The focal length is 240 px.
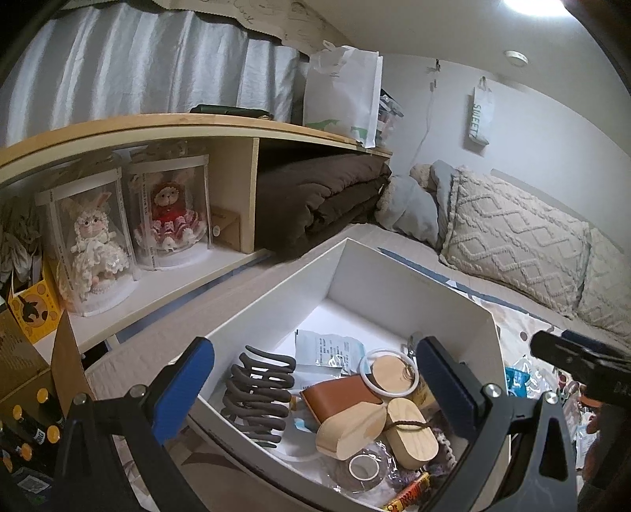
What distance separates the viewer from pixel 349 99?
2.209 ft

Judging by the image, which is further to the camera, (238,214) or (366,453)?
(238,214)

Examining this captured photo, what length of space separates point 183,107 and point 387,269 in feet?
2.113

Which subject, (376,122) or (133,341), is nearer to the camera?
(133,341)

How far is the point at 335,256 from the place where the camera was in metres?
0.349

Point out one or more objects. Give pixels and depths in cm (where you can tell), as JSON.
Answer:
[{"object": "wooden shelf", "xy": [158, 126], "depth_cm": 23.1}, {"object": "brown leather pouch", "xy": [339, 397], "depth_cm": 21.7}, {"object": "white ring", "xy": [390, 375]}, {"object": "folded brown blanket", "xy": [316, 197], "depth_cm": 51.0}]

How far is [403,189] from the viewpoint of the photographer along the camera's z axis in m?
0.816

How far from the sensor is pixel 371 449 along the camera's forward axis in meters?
0.184

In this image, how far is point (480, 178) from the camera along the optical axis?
2.200 ft

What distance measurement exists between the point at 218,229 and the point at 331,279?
0.281 meters

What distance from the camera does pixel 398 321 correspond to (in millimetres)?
367

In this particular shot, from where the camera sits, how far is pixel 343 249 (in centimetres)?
36.9

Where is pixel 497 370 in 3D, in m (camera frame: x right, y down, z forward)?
(0.211, 0.114, 0.199)

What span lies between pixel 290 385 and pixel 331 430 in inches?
2.25

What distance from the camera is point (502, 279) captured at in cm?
65.9

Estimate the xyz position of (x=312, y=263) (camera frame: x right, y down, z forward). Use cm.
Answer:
(0.1, -0.8, 27.5)

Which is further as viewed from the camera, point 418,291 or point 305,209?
point 305,209

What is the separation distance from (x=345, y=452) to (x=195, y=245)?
0.461 meters
